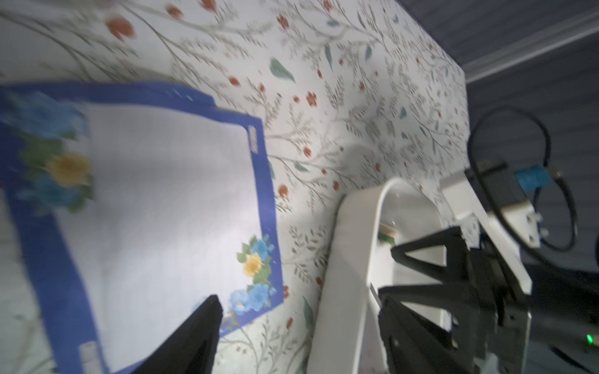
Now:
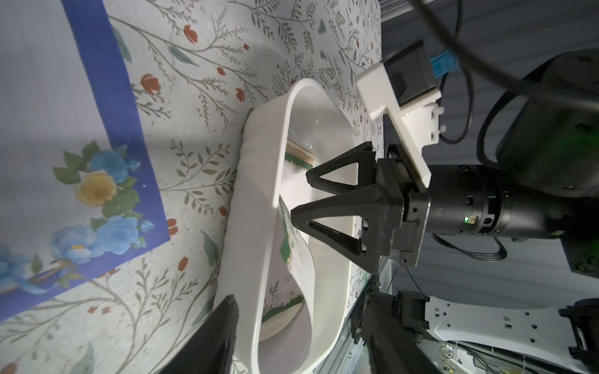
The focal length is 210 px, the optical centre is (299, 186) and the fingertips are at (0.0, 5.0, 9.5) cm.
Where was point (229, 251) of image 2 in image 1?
[323, 318]
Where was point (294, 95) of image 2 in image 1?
[382, 195]
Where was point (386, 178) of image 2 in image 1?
[477, 278]
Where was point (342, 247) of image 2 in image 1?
[432, 337]
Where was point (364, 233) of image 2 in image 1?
[455, 330]
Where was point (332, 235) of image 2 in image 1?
[421, 322]
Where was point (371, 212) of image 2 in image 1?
[460, 311]
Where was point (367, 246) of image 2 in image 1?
[458, 343]
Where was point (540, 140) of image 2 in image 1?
out of view
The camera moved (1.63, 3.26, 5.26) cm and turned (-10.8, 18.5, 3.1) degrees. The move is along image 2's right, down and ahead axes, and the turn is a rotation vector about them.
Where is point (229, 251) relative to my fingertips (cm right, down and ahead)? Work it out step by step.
Same point in image 1: (323, 318)
Lens distortion: small
With the camera's turn undone = (323, 318) rotated by (10.8, -18.5, -3.1) degrees = (261, 269)
Shift in x = 261 - 229 = 32 px
Pixels from centre = 261 - 299 = -38 px
Depth = (focal length * move right - pixels from centre * move ahead) / shift = (210 * 1.63 - (-38) * 5.26) / 32 = (342.3 - (-199.88)) / 32 = 542.18 / 32 = 16.9 cm
Right of the camera ≈ -5.6 cm
Down from the camera ≈ 4.9 cm
From the fingertips = (right, down, depth) - fingertips = (-5.6, 4.9, 16.9) - (0.0, 5.0, 9.5) = (-5.6, -0.1, 7.4) cm
Between the fingers? no
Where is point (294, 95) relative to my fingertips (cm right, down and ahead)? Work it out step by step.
Same point in image 1: (382, 195)
Lens distortion: small, but non-square pixels can throw off triangulation
Estimated depth ≈ 16.3 cm
Right of the camera ≈ -0.4 cm
Down from the camera ≈ -6.7 cm
From the fingertips = (right, down, depth) - fingertips = (-0.4, -6.7, 16.3) - (0.0, 5.0, 9.5) = (-0.4, -11.7, 6.8) cm
Between the fingers? no
